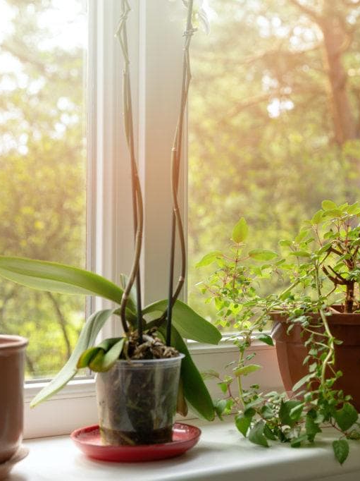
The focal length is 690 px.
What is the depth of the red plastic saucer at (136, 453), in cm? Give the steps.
Edges: (71, 438), (201, 434)
Real span ≈ 17.9 cm
Apparent span = sqrt((201 - 71)^2 + (438 - 434)^2) = 130 px
Depth = focal length * real span / apparent span = 690 * 17.9 / 130 = 95.0 cm
